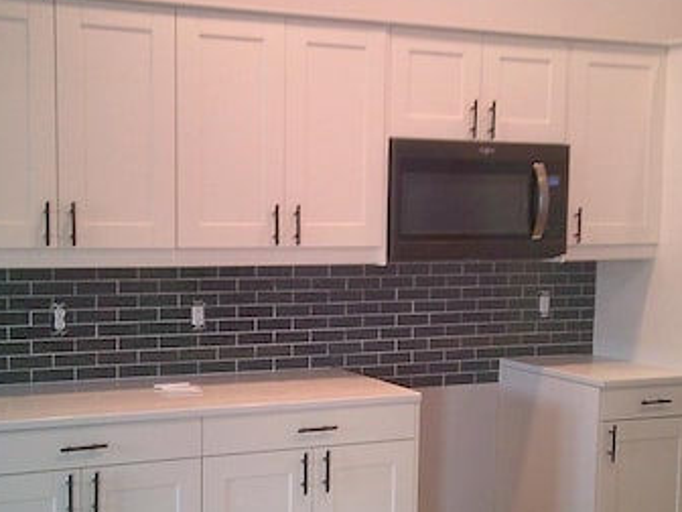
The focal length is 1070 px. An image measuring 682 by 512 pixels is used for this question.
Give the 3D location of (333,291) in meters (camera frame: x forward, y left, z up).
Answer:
(3.93, 0.03, -0.13)

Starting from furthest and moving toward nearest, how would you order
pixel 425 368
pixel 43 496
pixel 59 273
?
pixel 425 368 > pixel 59 273 > pixel 43 496

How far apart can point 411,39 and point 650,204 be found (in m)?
1.17

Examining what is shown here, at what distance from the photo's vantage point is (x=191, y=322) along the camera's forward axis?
12.1 ft

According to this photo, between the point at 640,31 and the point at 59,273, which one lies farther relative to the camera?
the point at 640,31

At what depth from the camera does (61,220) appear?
10.3ft

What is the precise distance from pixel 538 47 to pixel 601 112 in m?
0.36

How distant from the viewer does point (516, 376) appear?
4167 millimetres

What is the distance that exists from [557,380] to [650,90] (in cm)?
115

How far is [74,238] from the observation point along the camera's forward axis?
10.3ft

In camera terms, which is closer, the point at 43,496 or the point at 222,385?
the point at 43,496

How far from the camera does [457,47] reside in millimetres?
3705

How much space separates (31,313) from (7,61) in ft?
2.72

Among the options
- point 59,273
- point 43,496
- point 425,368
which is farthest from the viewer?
point 425,368

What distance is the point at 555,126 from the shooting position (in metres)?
3.89

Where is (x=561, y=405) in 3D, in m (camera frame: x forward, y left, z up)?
(3.94, -0.81, -0.55)

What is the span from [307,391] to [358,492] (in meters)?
0.36

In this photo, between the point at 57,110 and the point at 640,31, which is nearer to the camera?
the point at 57,110

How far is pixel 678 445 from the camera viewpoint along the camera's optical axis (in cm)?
391

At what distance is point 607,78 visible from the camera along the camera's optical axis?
3.98m

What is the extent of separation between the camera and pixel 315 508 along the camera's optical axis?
10.9 feet

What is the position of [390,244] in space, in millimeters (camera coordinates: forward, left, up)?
(3603, -167, 37)

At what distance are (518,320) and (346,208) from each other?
3.65 feet
